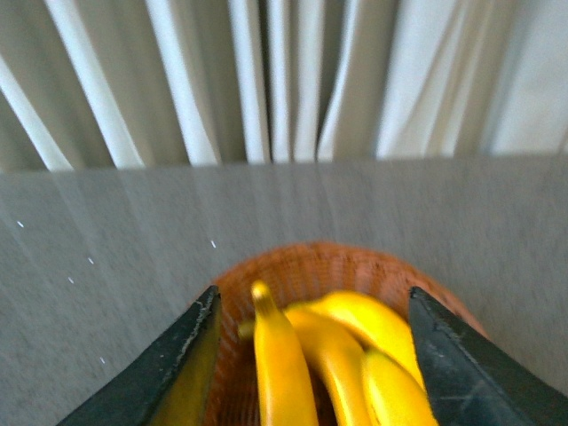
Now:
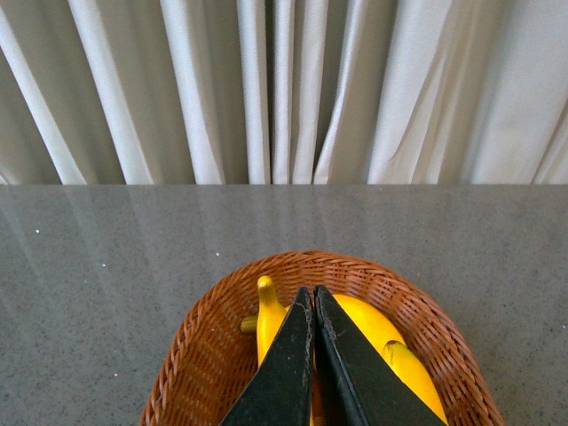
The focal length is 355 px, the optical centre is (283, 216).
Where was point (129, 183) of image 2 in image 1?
[118, 166]
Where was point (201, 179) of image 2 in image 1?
[196, 160]
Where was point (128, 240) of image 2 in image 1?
[117, 232]
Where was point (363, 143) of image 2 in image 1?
[371, 113]
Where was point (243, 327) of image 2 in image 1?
[241, 335]
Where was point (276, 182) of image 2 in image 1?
[276, 158]
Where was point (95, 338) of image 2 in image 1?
[81, 346]
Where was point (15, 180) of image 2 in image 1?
out of view
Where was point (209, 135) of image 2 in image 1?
[200, 111]
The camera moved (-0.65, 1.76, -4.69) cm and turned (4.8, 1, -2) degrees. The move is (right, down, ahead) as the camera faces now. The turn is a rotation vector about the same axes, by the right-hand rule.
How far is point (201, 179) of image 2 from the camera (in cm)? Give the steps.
Match in image 1: (196, 160)
Lens distortion: small
Corrected for the turn = (196, 160) rotated by (-4.8, -1, 2) degrees = (192, 187)
Shift in x = 192 - 201 = -9 px, too small to triangulate
Depth by eye ≈ 65.6 cm
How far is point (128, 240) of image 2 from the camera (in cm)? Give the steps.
Match in image 1: (117, 232)
Lens distortion: small
Corrected for the turn = (117, 232) rotated by (-4.8, -1, 2) degrees = (107, 256)
Shift in x = 107 - 128 = -21 px
Pixels from centre = 107 - 283 = -176 px
Depth = (focal length * move right - pixels from centre * move ahead) / shift = (355 * (-0.65) - (-176) * (-4.69)) / (-21) = (-230.75 - 825.44) / (-21) = -1056.19 / (-21) = 50.3 cm
